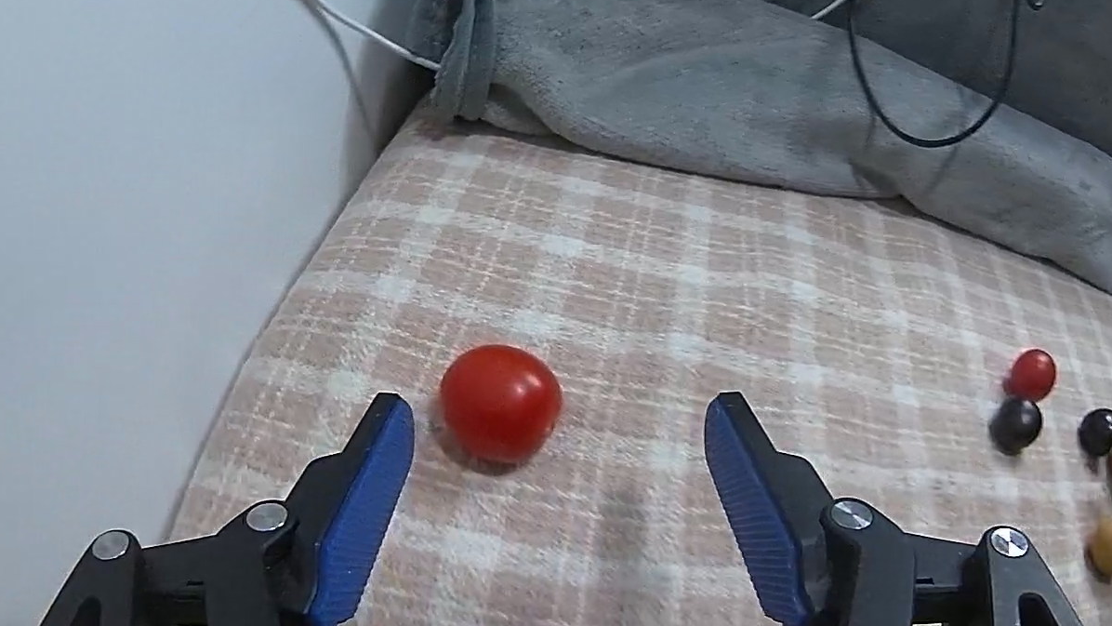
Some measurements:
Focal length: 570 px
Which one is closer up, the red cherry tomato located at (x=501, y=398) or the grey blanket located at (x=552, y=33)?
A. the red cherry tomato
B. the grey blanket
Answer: A
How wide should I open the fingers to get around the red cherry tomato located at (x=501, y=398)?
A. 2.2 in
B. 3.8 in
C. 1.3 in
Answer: C
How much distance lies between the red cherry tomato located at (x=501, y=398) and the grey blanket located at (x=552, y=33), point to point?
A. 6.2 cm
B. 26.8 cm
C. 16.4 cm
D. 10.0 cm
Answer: C
